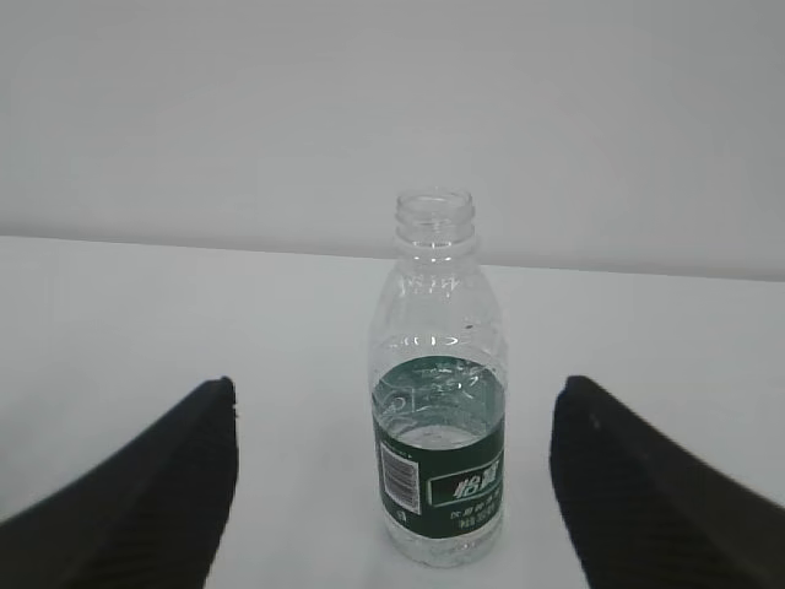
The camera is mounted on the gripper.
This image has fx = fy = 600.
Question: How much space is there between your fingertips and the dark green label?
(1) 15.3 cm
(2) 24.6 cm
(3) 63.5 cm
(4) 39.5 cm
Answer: (1) 15.3 cm

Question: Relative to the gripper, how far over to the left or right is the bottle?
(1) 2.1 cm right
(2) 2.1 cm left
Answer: (1) 2.1 cm right

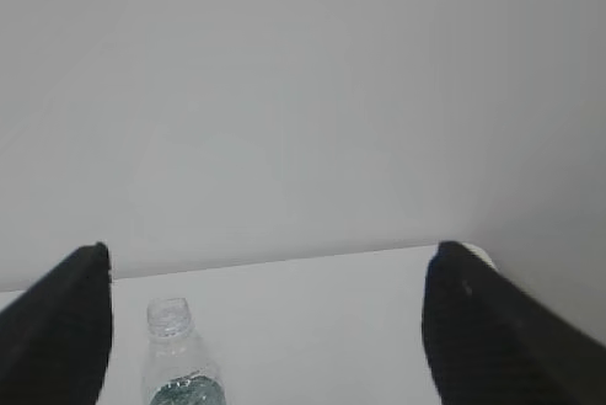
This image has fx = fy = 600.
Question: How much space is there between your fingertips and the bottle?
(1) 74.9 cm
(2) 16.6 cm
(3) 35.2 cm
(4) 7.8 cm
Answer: (3) 35.2 cm

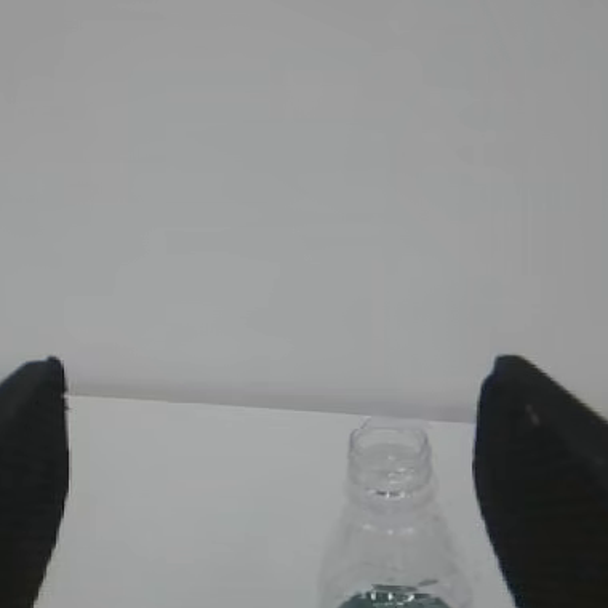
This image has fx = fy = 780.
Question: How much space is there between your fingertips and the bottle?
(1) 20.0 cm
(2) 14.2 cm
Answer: (1) 20.0 cm

